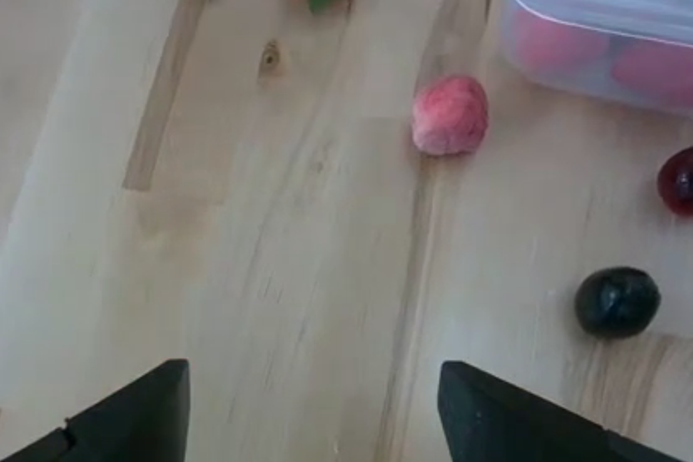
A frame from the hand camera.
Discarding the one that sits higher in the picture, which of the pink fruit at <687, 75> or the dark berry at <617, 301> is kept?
the dark berry

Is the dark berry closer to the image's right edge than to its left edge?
yes

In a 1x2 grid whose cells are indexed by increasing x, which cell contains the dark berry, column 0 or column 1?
column 1

